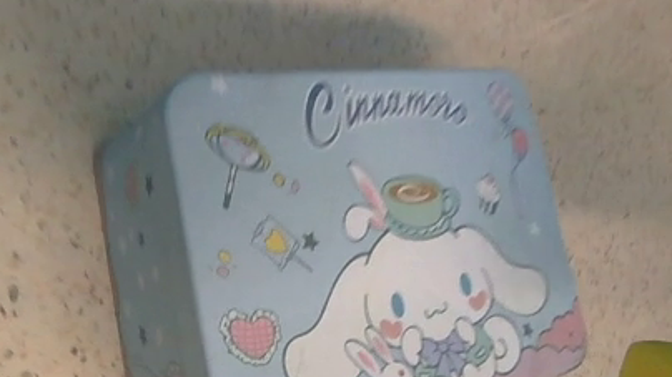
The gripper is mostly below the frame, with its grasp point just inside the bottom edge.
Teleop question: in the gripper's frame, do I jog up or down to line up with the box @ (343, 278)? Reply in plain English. To aim directly at the box @ (343, 278), the end effector must shift, in its own frame, down.
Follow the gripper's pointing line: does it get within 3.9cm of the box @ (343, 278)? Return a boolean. False
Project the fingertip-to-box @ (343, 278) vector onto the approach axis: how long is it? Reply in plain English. To be level with the box @ (343, 278), the gripper must still advance 9.7cm.
